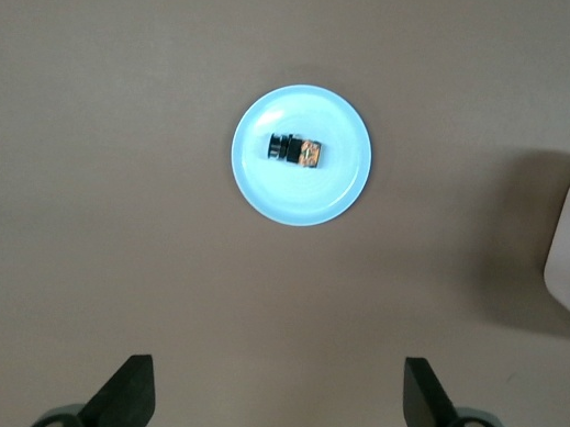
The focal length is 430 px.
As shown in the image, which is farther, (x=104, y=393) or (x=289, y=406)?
(x=289, y=406)

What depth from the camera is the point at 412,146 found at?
56.9 centimetres

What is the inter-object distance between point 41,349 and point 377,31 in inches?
26.85

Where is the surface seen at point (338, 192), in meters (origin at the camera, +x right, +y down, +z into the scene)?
(0.074, -0.029, 0.584)

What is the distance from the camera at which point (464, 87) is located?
55.0 centimetres

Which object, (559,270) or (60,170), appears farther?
(60,170)

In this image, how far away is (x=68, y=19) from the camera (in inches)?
22.88

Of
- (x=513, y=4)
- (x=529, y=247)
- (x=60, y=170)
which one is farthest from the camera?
(x=60, y=170)

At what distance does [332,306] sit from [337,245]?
0.305ft

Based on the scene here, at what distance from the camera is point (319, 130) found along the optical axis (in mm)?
571

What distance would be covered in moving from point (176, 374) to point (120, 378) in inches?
22.61

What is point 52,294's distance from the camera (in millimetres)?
654

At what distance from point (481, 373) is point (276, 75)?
0.525 metres

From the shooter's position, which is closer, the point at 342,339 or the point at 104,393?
the point at 104,393

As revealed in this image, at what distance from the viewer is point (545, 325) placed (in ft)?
1.952

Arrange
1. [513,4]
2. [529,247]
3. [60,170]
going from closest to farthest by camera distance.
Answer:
[513,4] < [529,247] < [60,170]

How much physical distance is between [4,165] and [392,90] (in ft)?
1.819

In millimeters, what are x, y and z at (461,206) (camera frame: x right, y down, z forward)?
(245, -9, 577)

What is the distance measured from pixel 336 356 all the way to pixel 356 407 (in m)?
0.092

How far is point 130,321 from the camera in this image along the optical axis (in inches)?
25.60

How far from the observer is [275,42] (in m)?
0.562

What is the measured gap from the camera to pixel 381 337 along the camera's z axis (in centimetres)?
62.0

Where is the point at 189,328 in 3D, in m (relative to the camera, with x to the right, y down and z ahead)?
(-0.143, 0.174, 0.644)
